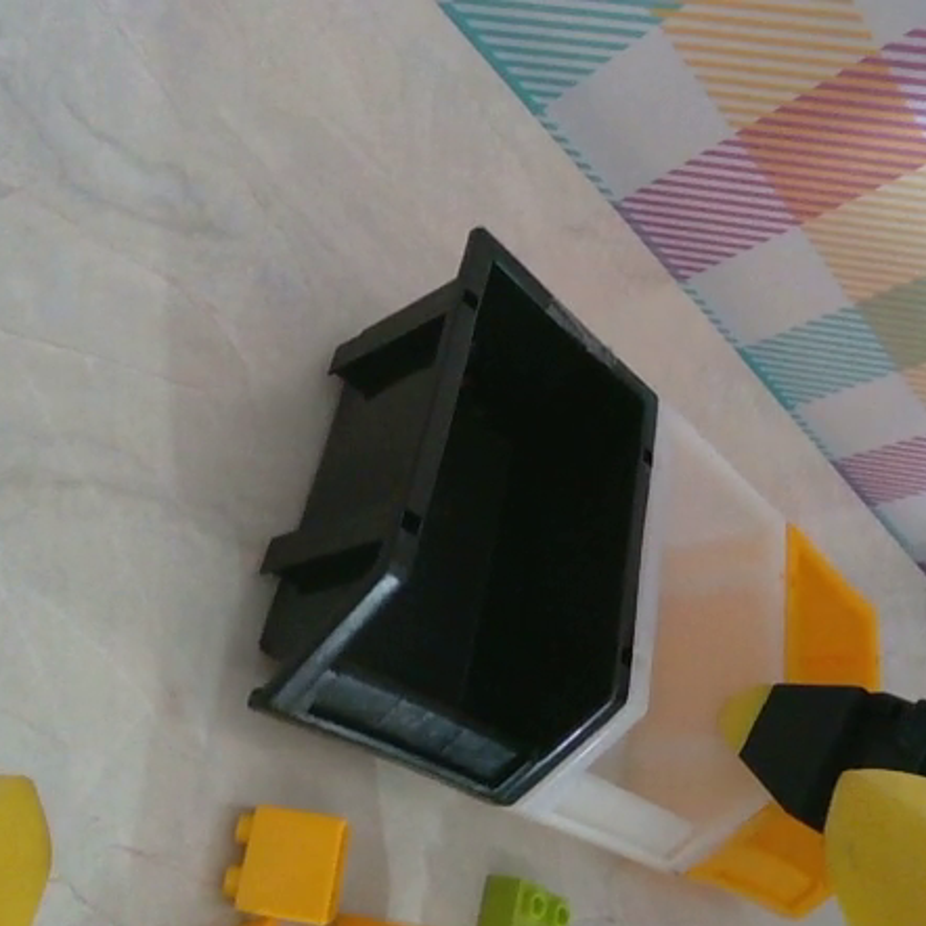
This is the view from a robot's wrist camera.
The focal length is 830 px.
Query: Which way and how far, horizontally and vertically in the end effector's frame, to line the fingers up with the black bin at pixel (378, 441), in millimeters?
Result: 17 millimeters to the left and 30 millimeters down
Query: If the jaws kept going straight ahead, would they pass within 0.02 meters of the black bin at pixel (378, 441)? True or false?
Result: false
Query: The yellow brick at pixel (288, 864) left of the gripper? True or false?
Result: true
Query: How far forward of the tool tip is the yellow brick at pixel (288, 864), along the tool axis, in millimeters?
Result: 113 millimeters
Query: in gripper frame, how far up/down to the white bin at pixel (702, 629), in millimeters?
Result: 159 millimeters down
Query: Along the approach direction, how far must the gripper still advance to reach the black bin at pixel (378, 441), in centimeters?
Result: 19.1 centimeters
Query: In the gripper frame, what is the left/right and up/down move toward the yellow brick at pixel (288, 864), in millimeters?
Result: 44 millimeters to the left and 141 millimeters down
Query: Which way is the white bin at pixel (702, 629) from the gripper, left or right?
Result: right
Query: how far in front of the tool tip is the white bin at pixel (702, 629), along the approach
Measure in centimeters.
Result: 26.8 centimeters
